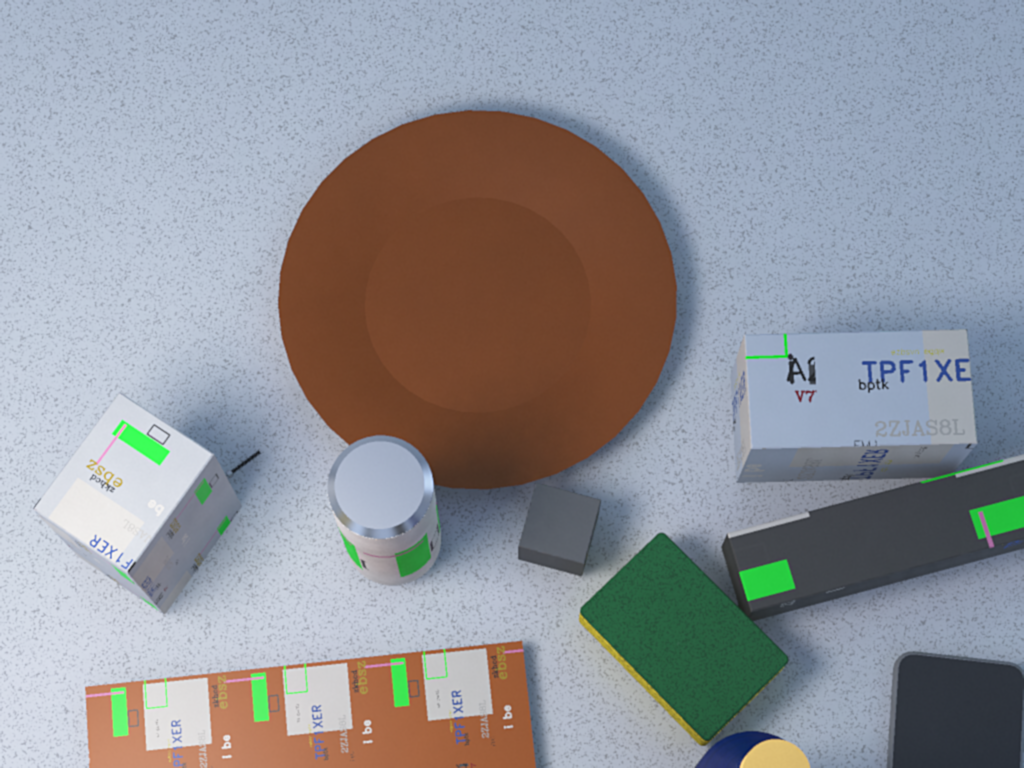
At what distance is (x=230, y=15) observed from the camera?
1.305 m

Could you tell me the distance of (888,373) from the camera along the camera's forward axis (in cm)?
116.1

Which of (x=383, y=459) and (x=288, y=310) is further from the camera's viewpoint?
(x=288, y=310)

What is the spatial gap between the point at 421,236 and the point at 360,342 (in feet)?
0.240

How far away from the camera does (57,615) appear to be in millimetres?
1205

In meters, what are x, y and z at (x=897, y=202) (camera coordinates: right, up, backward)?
(0.224, 0.106, -1.272)

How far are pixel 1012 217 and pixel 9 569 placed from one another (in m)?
0.606

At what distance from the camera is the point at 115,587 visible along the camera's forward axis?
3.969 feet

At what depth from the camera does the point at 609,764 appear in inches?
46.57

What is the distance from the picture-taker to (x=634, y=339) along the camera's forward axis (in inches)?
48.62

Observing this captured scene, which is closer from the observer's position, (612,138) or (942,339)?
(942,339)

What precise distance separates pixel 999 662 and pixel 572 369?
0.937 feet

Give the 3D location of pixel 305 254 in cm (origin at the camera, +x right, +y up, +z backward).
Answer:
(-11.8, 7.4, -124.6)

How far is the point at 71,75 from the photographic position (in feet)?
4.246

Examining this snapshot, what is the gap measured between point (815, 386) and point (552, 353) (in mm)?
162

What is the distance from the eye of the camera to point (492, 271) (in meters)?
1.256

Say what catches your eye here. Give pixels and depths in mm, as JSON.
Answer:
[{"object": "sponge", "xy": [682, 638], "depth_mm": 1171}]

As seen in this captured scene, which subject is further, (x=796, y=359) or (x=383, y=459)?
(x=796, y=359)
